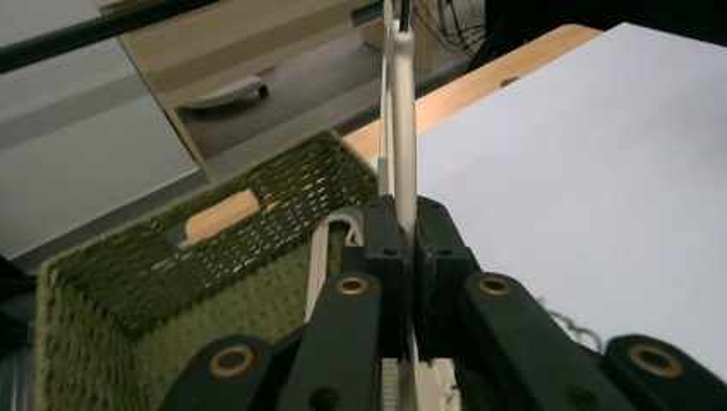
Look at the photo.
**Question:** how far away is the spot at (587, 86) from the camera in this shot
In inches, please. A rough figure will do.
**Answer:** around 21 inches

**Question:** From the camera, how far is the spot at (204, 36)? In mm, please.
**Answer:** around 1254 millimetres

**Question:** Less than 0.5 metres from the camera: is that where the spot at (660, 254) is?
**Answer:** yes

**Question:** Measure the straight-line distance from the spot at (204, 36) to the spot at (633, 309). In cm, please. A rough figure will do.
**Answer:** around 138 centimetres

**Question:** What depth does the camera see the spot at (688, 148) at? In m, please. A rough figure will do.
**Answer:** around 0.43 metres

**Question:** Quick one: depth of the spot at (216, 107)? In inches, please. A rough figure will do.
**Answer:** around 76 inches

